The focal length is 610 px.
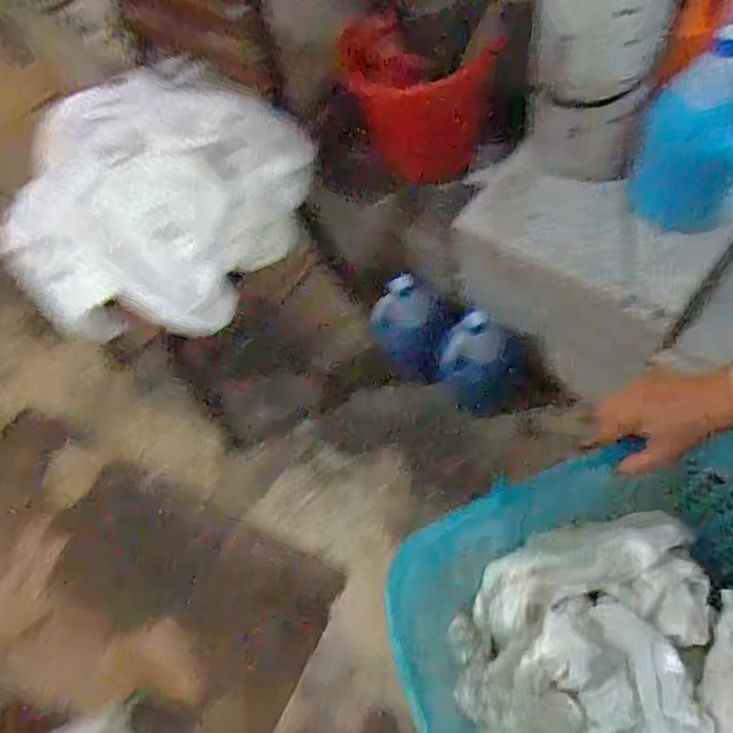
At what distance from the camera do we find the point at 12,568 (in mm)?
1412

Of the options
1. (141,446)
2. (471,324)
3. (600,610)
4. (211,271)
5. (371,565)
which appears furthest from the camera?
(141,446)

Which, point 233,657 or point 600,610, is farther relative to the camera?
point 233,657

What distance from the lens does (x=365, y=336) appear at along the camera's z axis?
48.61 inches

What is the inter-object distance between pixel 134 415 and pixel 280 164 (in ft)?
2.374

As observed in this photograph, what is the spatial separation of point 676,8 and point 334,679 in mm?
1262

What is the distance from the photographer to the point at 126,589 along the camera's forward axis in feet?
4.609

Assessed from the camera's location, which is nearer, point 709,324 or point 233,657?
point 709,324

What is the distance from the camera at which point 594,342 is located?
3.528 feet

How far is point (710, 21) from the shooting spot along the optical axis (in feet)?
3.044

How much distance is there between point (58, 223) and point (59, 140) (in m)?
0.142

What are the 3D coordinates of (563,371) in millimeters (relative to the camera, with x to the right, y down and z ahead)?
(382, 10, 1163)

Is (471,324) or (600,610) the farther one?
(471,324)

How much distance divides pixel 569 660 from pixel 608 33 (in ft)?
2.611

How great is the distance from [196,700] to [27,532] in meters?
0.611

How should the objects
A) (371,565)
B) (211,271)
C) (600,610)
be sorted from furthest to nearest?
(371,565) > (211,271) > (600,610)

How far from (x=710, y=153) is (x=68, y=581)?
1.551 meters

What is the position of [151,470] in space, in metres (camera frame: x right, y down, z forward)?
(-0.502, 0.243, 1.421)

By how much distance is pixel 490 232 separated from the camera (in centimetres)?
105.0

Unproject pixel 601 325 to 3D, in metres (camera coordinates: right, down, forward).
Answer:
(0.407, -0.070, 1.039)

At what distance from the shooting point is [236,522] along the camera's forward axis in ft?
4.257

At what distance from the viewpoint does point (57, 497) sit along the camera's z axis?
56.99 inches

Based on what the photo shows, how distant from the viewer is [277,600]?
1243 mm
